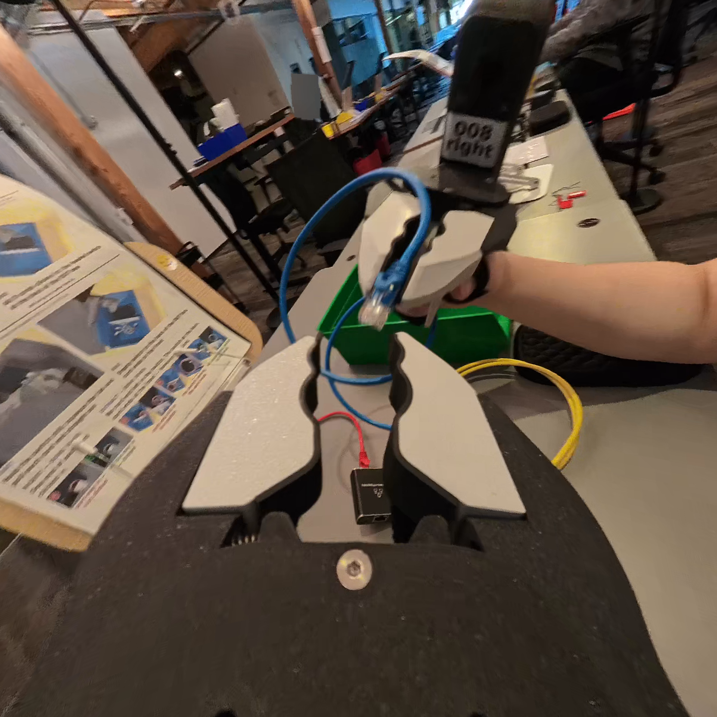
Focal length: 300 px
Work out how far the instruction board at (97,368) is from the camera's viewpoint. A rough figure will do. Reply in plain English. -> 35 cm from the camera.
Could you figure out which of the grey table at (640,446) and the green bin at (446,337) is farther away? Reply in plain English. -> Farther: the green bin
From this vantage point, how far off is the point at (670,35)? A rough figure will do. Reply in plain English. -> The camera is 132 cm from the point at (670,35).
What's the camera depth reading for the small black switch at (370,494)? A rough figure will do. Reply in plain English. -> About 34 cm.
